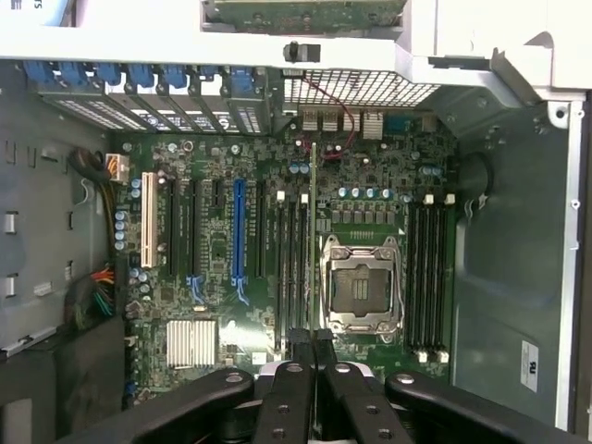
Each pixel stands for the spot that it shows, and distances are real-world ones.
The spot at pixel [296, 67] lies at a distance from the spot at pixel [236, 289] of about 0.216 meters.
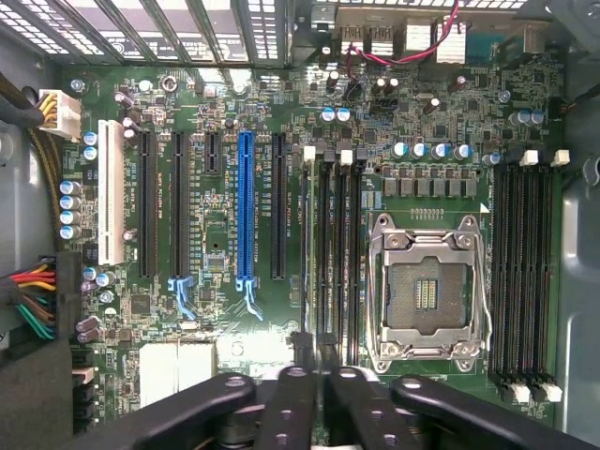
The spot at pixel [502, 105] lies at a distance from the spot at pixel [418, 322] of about 0.151 meters.
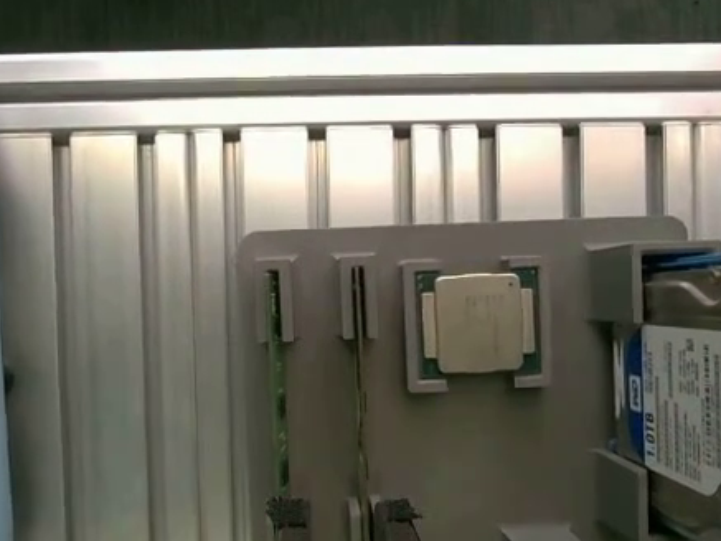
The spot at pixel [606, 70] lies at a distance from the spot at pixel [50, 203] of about 0.268 meters.
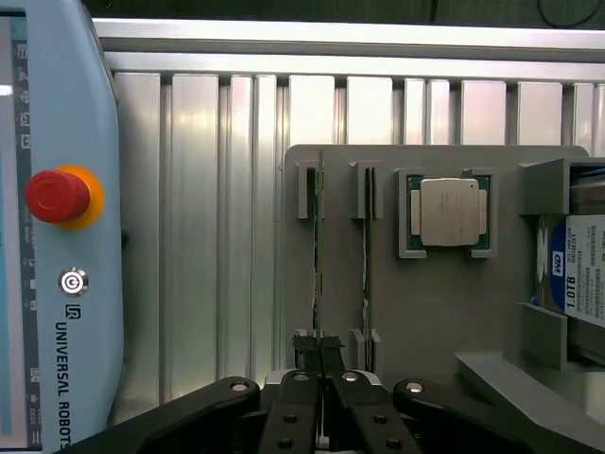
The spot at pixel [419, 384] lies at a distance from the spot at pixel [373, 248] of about 0.151 meters.
